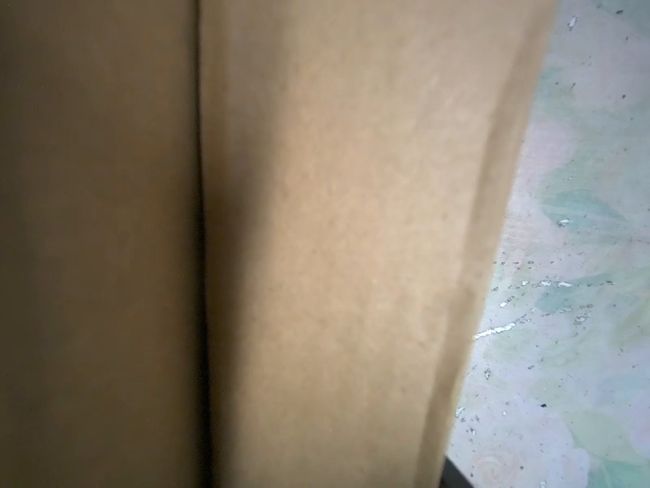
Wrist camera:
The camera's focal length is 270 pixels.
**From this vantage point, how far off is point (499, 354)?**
0.217 m.

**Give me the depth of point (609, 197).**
0.198 m.

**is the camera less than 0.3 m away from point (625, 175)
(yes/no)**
Yes.

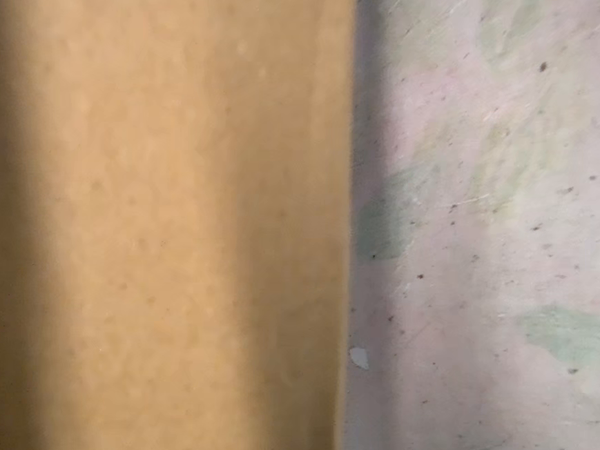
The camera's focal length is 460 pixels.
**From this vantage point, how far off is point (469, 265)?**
0.205 m.

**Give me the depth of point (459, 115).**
0.213 m.

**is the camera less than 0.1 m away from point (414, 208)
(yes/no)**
No.

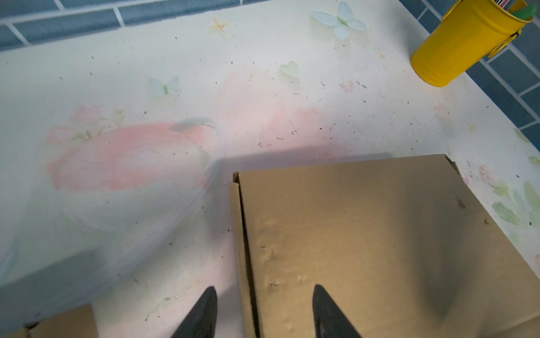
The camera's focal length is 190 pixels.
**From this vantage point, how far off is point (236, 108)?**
0.273 m.

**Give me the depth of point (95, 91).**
0.242 m.

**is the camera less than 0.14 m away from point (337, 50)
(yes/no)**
No.

